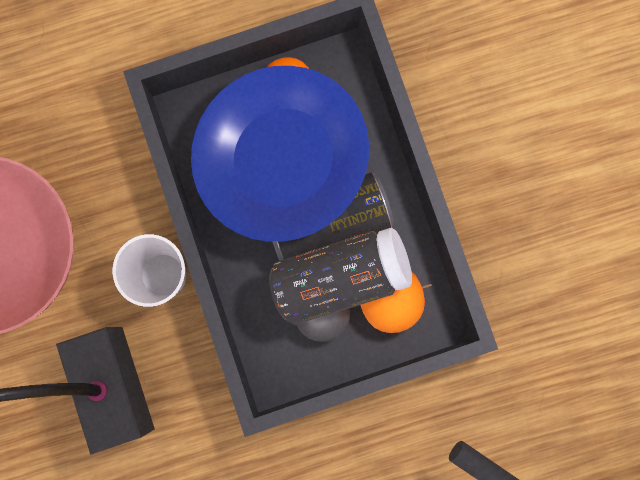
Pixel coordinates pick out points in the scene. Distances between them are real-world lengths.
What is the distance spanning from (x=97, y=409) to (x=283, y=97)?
1.166 feet

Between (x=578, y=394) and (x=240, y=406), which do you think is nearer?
(x=240, y=406)

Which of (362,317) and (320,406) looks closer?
(320,406)

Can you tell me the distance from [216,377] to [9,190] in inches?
11.45

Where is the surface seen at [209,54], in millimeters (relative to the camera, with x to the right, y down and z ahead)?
(-110, -185, 1013)

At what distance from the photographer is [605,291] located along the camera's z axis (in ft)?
3.500

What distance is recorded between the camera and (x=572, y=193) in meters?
1.076

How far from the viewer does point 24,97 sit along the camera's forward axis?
108.6 centimetres

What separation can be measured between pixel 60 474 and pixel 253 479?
20.0 centimetres

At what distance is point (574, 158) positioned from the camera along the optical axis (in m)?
1.079

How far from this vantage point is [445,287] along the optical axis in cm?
106.5

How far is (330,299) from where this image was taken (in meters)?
0.951

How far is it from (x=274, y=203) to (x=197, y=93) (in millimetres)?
167

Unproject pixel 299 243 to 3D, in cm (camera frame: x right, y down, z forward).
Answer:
(-2.0, 0.3, 100.6)

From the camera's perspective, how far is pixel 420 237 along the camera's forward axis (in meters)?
1.069

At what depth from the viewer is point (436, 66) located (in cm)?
108.8
